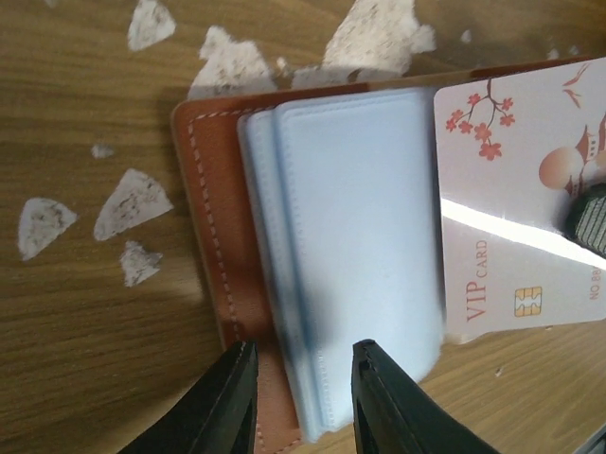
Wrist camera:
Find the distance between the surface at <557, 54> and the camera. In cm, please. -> Roughly 17.0 cm.
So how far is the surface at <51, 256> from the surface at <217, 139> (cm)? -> Roughly 4.2 cm.
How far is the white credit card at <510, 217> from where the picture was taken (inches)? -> Roughly 4.6 in.
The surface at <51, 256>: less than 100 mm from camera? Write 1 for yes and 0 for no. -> 1
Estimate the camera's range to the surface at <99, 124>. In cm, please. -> Roughly 7.6 cm.
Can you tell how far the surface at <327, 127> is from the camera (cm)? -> Roughly 8.9 cm.
